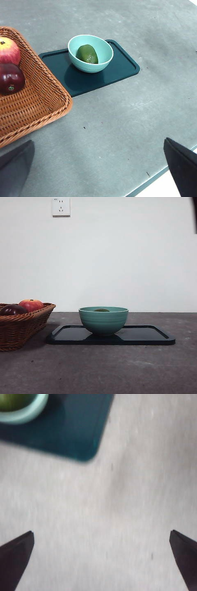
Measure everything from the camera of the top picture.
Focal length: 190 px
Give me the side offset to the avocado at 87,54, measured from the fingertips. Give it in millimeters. Left: 32 mm.
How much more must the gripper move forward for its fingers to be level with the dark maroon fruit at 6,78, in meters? 0.252 m.
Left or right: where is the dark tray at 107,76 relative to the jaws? Right.
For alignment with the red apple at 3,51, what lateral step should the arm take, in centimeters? Left: 20.1 cm.
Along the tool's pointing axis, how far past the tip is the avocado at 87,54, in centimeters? 38.9 cm.
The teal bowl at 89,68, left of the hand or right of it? Left.
